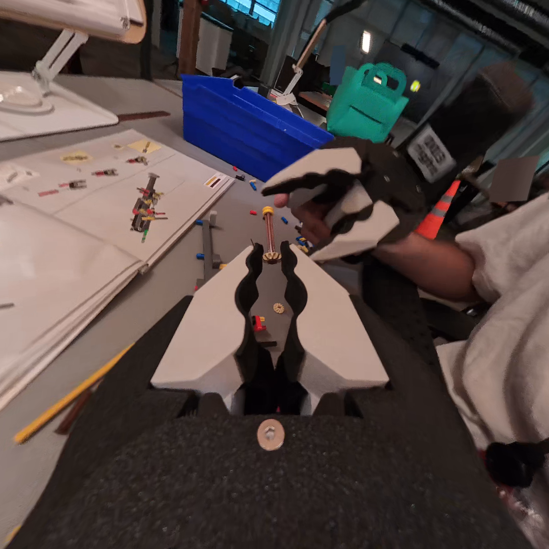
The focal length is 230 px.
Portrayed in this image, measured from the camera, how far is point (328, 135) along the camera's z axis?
555 millimetres

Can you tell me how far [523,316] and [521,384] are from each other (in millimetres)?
78

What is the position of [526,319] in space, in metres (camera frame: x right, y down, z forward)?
(0.282, 0.051, 0.257)

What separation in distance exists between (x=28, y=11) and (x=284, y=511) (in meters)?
0.44

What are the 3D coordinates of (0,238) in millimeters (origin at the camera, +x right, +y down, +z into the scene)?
(-212, -28, 178)

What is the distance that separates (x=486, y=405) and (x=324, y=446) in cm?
32.0

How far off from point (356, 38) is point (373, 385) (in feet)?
23.64

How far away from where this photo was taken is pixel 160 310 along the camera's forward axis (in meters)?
0.20

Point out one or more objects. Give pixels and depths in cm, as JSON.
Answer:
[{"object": "tabletop", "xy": [147, 306], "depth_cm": 20.3}, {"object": "brown axle", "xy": [270, 230], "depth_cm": 14.5}]

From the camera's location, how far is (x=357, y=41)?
4.91 m

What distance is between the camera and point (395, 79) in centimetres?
102.9

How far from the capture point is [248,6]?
15.467 ft

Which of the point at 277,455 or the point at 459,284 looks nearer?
the point at 277,455

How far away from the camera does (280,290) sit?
11.12 inches

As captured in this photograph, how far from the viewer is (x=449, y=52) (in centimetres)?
462.9

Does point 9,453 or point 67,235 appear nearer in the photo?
point 9,453

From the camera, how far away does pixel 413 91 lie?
4713 millimetres

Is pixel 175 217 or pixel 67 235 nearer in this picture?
pixel 67 235
